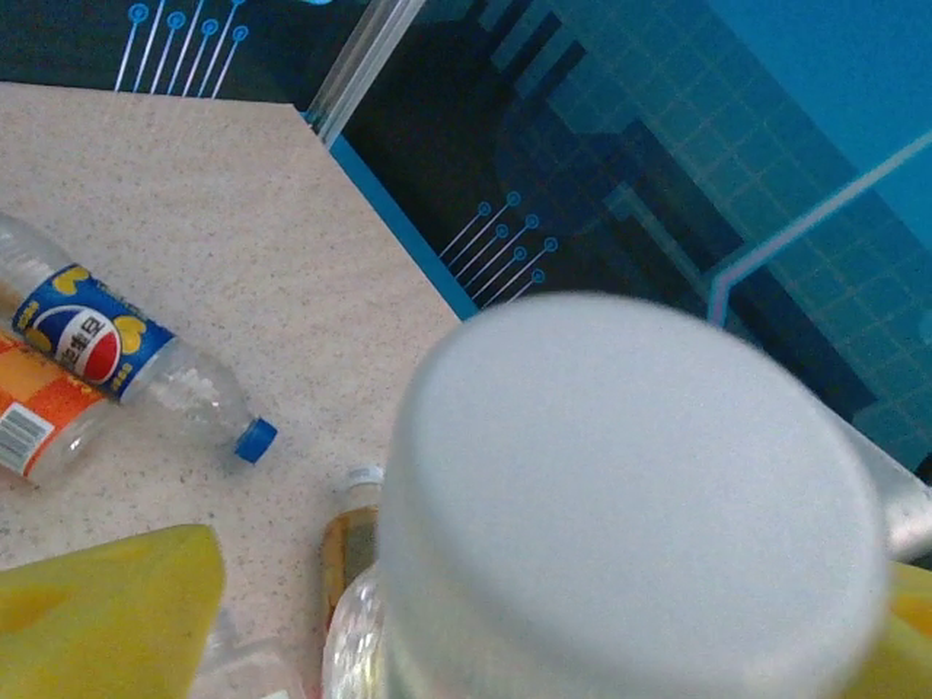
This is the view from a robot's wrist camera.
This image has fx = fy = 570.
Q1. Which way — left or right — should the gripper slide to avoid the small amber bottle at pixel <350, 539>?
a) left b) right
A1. b

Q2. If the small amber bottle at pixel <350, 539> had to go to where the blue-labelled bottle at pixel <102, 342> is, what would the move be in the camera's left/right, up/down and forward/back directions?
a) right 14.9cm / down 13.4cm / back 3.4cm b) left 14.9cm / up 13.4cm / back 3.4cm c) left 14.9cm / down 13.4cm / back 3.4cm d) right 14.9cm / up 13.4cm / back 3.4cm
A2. b

